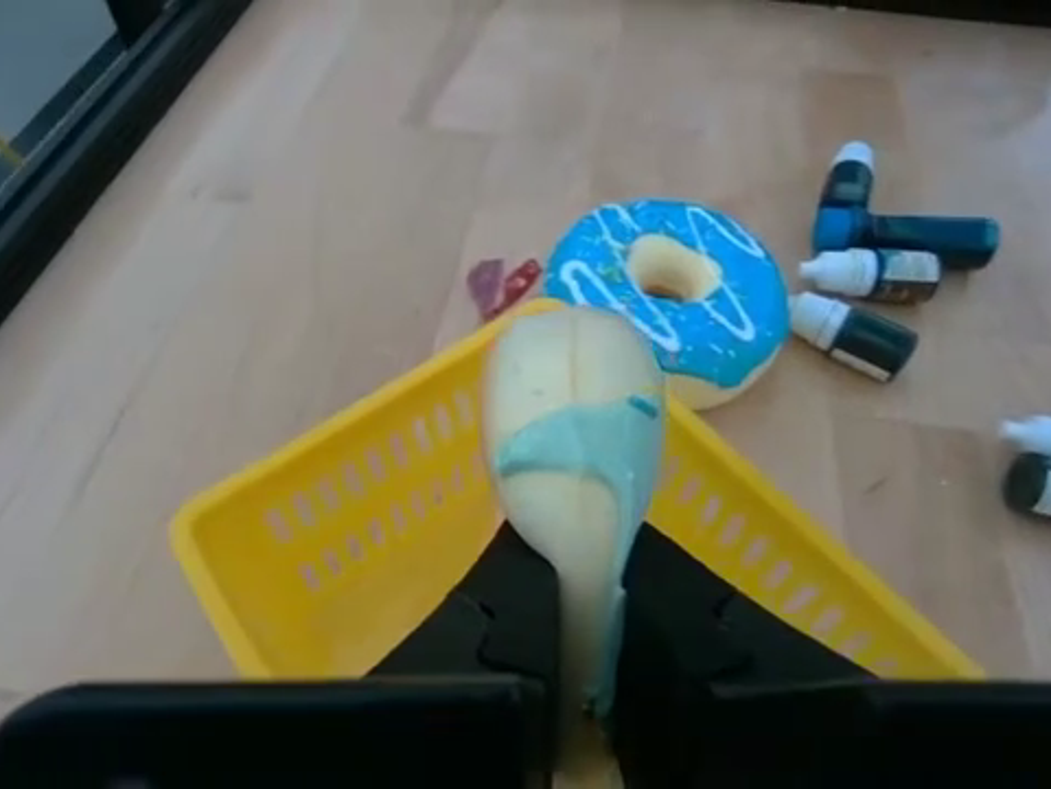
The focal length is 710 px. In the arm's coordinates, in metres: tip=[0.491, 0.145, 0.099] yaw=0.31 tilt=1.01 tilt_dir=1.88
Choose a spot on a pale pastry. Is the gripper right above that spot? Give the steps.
Pale pastry: pixel (574, 448)
Spot straight below the gripper: (565, 526)
Error right in the picture ≈ -0.001 m
Error up in the picture ≈ -0.004 m
Picture right, in the arm's axes = (cos(yaw), sin(yaw)) = (cos(0.31), sin(0.31)) = (0.952, 0.305)
Picture up, in the arm's axes = (-sin(yaw), cos(yaw)) = (-0.305, 0.952)
Move = error right × picture right + error up × picture up = -0.001 × (0.952, 0.305) + (-0.004) × (-0.305, 0.952) = (0.000, -0.004) m
Goal = tip + move = (0.491, 0.145) + (0.000, -0.004) = (0.491, 0.141) m
Length of the move = √(0.000² + (-0.004)²) = 0.004 m
Lined up (within 0.02 m)? 0.004 < 0.02, so yes
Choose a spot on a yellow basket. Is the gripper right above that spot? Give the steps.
Yellow basket: pixel (320, 546)
Spot straight below the gripper: (565, 526)
Error right in the picture ≈ -0.056 m
Error up in the picture ≈ 0.031 m (as if seen from straight overhead; perspective puts the point's pixel below the landing spot)
Picture right, in the arm's axes = (cos(yaw), sin(yaw)) = (cos(0.31), sin(0.31)) = (0.952, 0.305)
Picture up, in the arm's axes = (-sin(yaw), cos(yaw)) = (-0.305, 0.952)
Move = error right × picture right + error up × picture up = -0.056 × (0.952, 0.305) + 0.031 × (-0.305, 0.952) = (-0.063, 0.012) m
Goal = tip + move = (0.491, 0.145) + (-0.063, 0.012) = (0.428, 0.157) m
Length of the move = √((-0.063)² + 0.012²) = 0.064 m
Lined up (within 0.02 m)? 0.064 ≥ 0.02, so no
